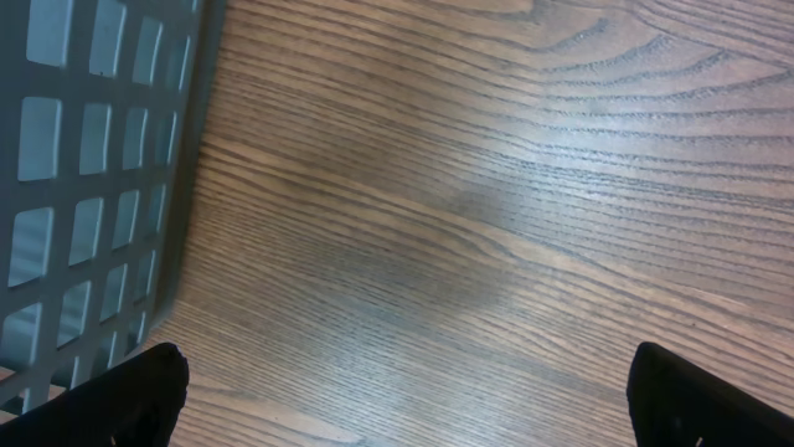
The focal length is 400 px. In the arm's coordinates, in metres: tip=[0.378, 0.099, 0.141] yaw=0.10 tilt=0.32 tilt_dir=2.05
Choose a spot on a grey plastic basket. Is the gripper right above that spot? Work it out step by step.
Grey plastic basket: at (76, 327)
Where the gripper would land: (428, 243)
Offset right in the image: about -0.145 m
Offset up in the image: about -0.023 m
Image right, in the arm's axes = (cos(yaw), sin(yaw)) = (cos(0.10), sin(0.10)) = (0.995, 0.100)
Image up, in the arm's axes = (-sin(yaw), cos(yaw)) = (-0.100, 0.995)
Move = offset right * image right + offset up * image up = -0.145 * (0.995, 0.100) + (-0.023) * (-0.100, 0.995) = (-0.142, -0.037) m
Goal = tip + move = (0.378, 0.099) + (-0.142, -0.037) = (0.236, 0.062) m
Length of the move = sqrt((-0.142)^2 + (-0.037)^2) = 0.147 m
Lined up (within 0.02 m)? 0.147 >= 0.02, so no
